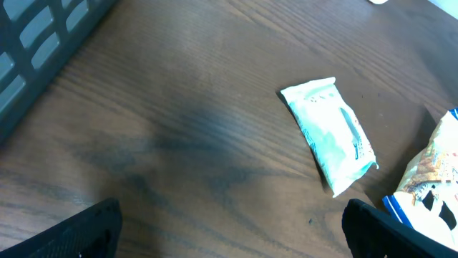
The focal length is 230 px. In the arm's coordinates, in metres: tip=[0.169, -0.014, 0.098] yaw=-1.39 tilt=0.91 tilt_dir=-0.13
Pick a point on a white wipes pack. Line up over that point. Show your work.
White wipes pack: pixel (331, 129)
Where the gripper would land: (181, 218)
Error right in the picture ≈ 0.144 m
Error up in the picture ≈ 0.089 m
Picture right, in the arm's axes = (cos(yaw), sin(yaw)) = (cos(-1.39), sin(-1.39)) = (0.180, -0.984)
Picture up, in the arm's axes = (-sin(yaw), cos(yaw)) = (0.984, 0.180)
Move = error right × picture right + error up × picture up = 0.144 × (0.180, -0.984) + 0.089 × (0.984, 0.180) = (0.113, -0.126) m
New position = tip + move = (0.169, -0.014) + (0.113, -0.126) = (0.282, -0.140) m
Distance to move = √(0.113² + (-0.126)²) = 0.169 m
Lined up before the move (within 0.02 m)? 0.169 ≥ 0.02, so no
